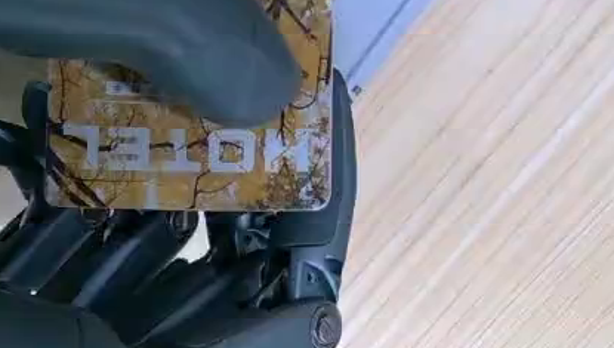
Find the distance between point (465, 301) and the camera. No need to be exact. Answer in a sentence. Measured from the camera, point (465, 301) is 23 centimeters away.
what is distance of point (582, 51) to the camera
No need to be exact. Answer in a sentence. The range from the camera to point (582, 51) is 21 centimeters.
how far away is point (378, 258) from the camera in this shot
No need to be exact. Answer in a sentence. From where the picture was taken, point (378, 258) is about 22 centimeters away.
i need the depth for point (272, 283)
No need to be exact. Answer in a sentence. Looking through the camera, point (272, 283) is about 13 centimeters away.
